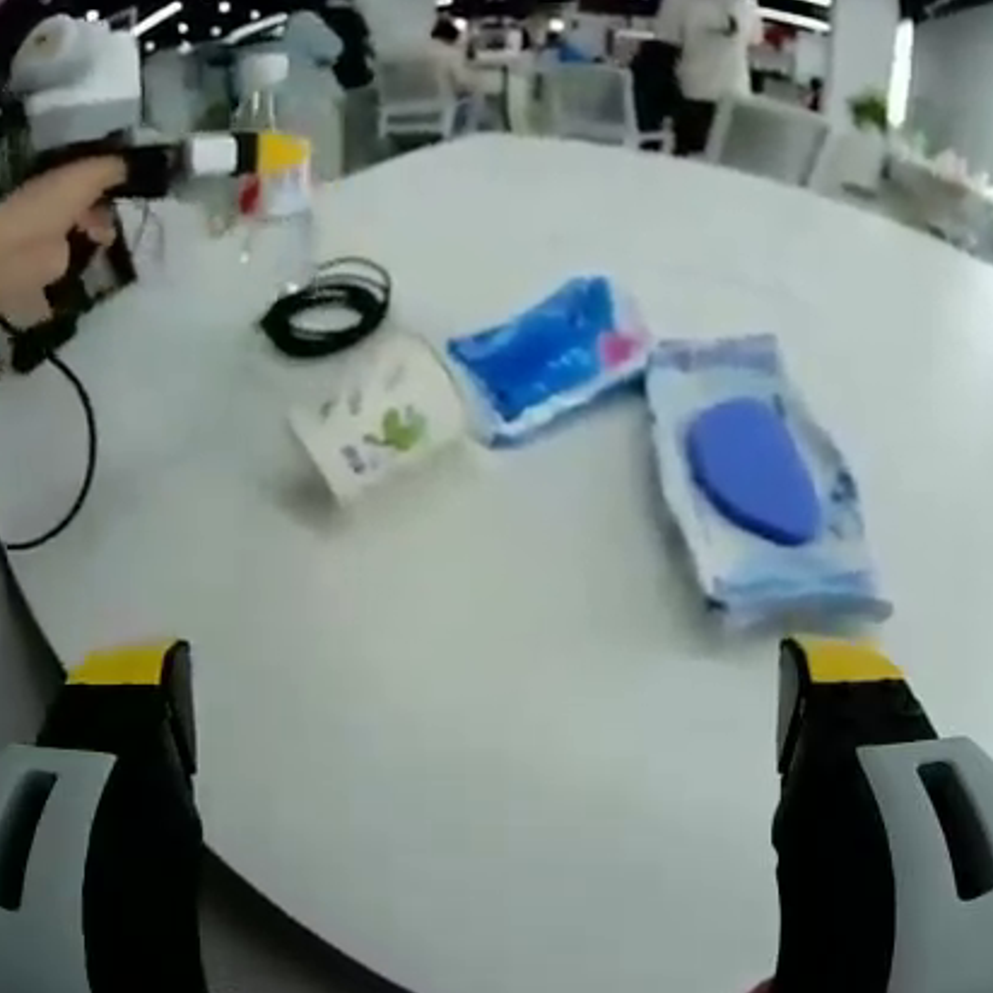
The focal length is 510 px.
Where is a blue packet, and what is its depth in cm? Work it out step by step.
Location: (574, 348)
Endpoints: (527, 310), (578, 411)
Size in pixels = sqrt((578 - 527)**2 + (411 - 310)**2) = 113 px
Physical size ~ 7.2 cm
Distance = focal length * physical size / size in pixels = 510 * 7.2 / 113 = 32.5 cm
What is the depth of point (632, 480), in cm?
26.6
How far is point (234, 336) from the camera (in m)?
0.404
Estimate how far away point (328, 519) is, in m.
0.255
